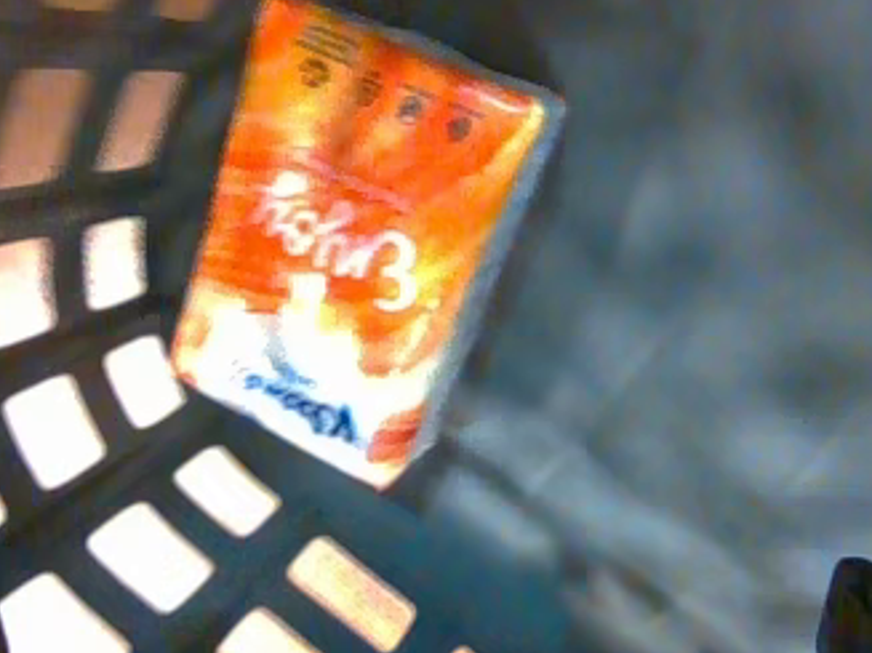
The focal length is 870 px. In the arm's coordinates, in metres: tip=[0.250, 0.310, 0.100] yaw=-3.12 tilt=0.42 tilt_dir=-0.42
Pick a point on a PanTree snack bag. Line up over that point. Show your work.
PanTree snack bag: at (390, 142)
Spot straight below the gripper: (567, 379)
Offset right in the image: about -0.023 m
Offset up in the image: about 0.046 m
Image right, in the arm's axes = (cos(yaw), sin(yaw)) = (cos(-3.12), sin(-3.12)) = (-1.000, -0.022)
Image up, in the arm's axes = (-sin(yaw), cos(yaw)) = (0.022, -1.000)
Move = offset right * image right + offset up * image up = -0.023 * (-1.000, -0.022) + 0.046 * (0.022, -1.000) = (0.024, -0.045) m
Target = tip + move = (0.250, 0.310) + (0.024, -0.045) = (0.274, 0.265) m
Distance to move = sqrt(0.024^2 + (-0.045)^2) = 0.051 m
Already lined up (within 0.02 m)? 0.051 >= 0.02, so no
